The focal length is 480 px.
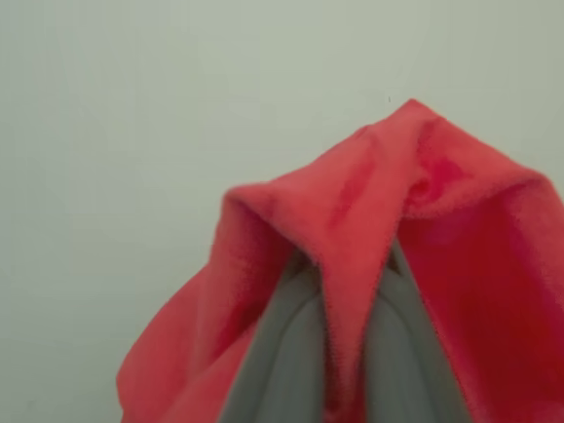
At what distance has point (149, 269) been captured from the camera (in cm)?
79.7

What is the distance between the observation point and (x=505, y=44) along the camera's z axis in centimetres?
76.7

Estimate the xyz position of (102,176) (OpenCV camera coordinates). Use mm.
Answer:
(-264, -51, 742)

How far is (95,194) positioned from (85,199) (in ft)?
0.06

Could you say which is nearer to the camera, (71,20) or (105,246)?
(71,20)

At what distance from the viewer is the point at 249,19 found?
70.2 cm

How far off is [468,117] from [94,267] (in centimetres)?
65.8

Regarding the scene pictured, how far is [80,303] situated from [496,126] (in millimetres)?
754

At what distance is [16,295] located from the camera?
0.78 m

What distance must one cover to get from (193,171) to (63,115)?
0.629ft

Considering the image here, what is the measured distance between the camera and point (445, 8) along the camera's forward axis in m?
0.74

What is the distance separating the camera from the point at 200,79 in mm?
721

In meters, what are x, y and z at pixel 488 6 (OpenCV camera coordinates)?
(0.327, -0.326, 0.745)

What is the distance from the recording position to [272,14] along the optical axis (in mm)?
704

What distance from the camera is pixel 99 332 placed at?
2.681 ft

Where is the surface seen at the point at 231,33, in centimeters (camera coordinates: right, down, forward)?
(-7.1, -25.4, 70.5)

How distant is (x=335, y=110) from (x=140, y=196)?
330 millimetres

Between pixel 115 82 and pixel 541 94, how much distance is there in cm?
69.0

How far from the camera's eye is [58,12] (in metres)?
0.67
